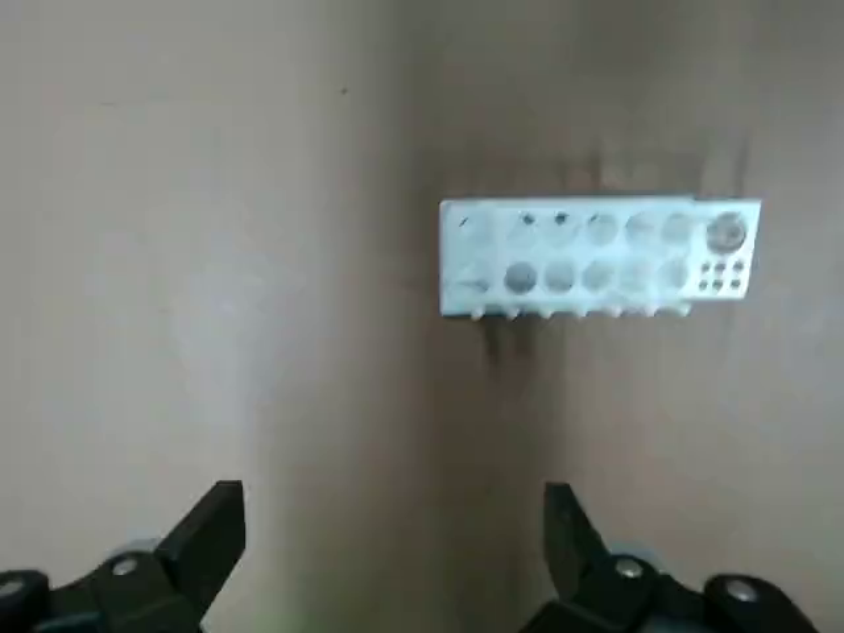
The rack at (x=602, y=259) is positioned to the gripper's right.
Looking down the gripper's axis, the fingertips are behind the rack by 22 centimeters.
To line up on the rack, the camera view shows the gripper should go up.
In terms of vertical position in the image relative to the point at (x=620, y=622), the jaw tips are further up.
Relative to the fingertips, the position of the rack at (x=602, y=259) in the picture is higher.
